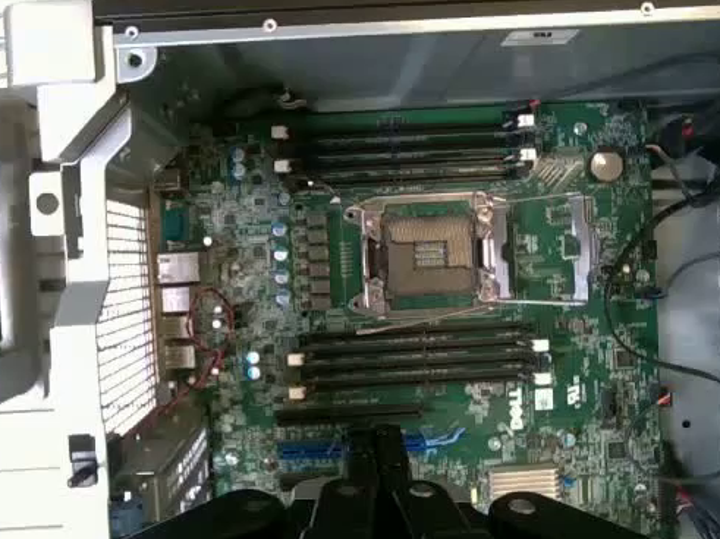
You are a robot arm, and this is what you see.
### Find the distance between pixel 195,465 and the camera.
Its depth is about 31.5 cm.

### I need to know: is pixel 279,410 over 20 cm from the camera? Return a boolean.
True

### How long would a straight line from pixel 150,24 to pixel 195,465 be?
Best guess: 22.7 cm.

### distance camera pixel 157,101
Estimated at 25.1 cm.

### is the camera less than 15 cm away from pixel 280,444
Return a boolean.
False

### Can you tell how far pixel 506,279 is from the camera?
Maybe 35.0 cm.

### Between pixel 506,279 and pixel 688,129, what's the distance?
Looks like 13.7 cm.

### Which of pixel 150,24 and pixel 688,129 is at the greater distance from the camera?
The more distant is pixel 688,129.

